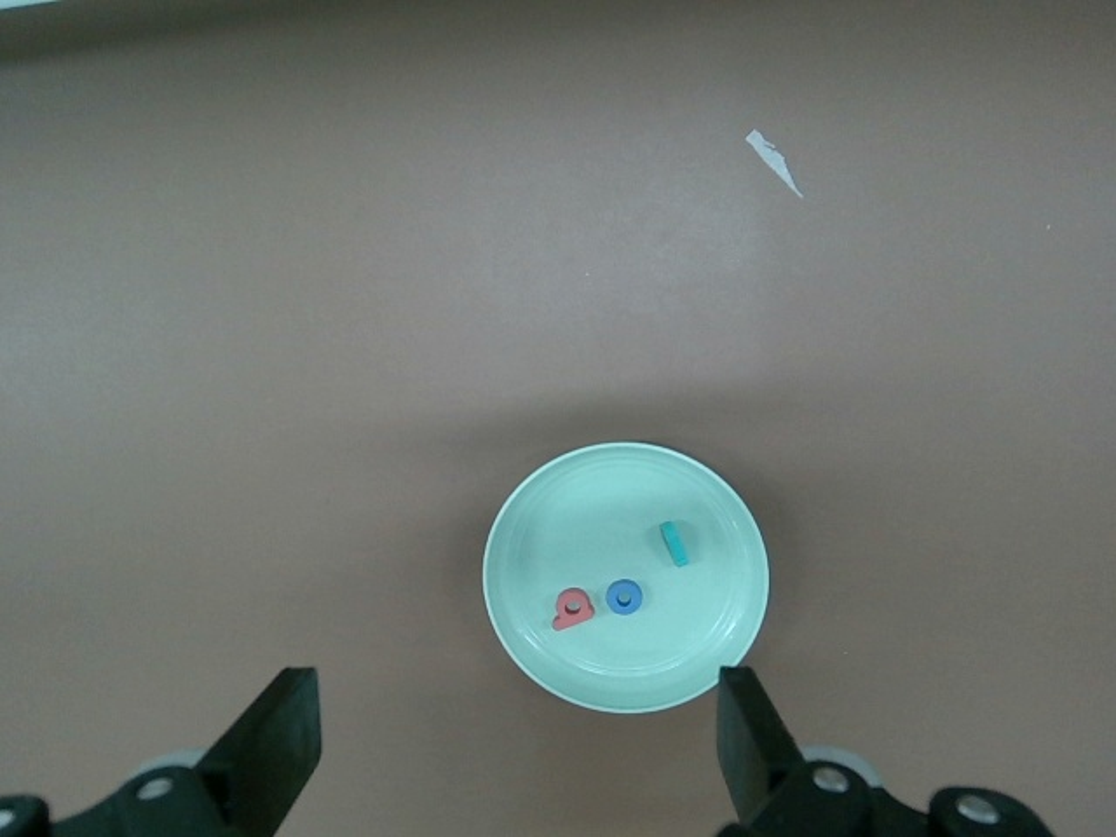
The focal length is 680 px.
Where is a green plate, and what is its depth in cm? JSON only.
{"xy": [583, 518], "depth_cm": 48.6}
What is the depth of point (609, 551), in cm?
48.8
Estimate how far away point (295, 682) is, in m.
0.14
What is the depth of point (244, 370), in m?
0.49
